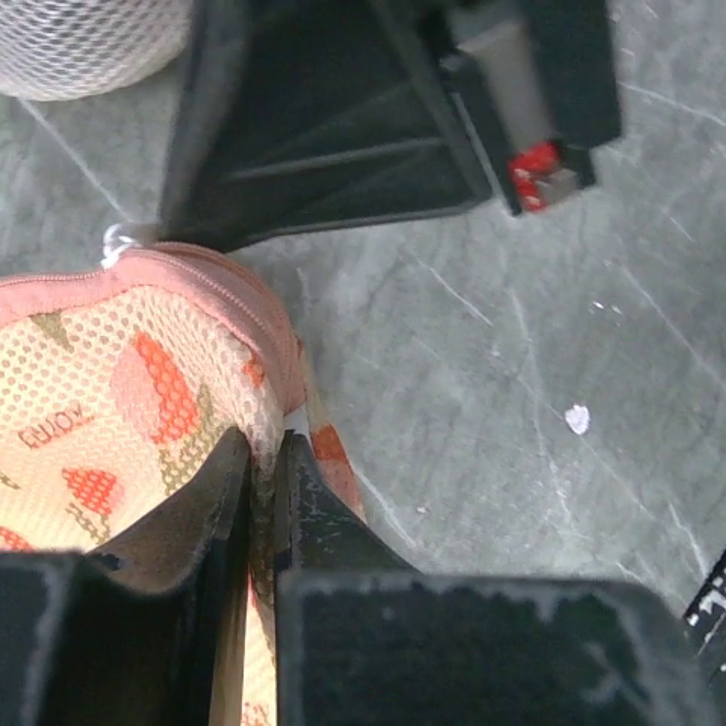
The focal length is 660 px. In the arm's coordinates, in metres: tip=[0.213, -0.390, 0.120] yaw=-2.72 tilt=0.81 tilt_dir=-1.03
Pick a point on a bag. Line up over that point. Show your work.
Bag: pixel (83, 395)
Going straight down, the gripper lands at: (319, 386)
Gap right in the picture ≈ -0.050 m
Gap up in the picture ≈ 0.009 m
Picture right, in the arm's axes = (cos(yaw), sin(yaw)) = (cos(-2.72), sin(-2.72)) = (-0.912, -0.409)
Picture up, in the arm's axes = (-sin(yaw), cos(yaw)) = (0.409, -0.912)
Move = gap right * picture right + gap up * picture up = -0.050 * (-0.912, -0.409) + 0.009 * (0.409, -0.912) = (0.049, 0.012) m
New position = tip + move = (0.213, -0.390) + (0.049, 0.012) = (0.262, -0.378) m
Distance to move = sqrt(0.049^2 + 0.012^2) = 0.050 m
Lined up to begin with (within 0.02 m)? 0.050 >= 0.02, so no
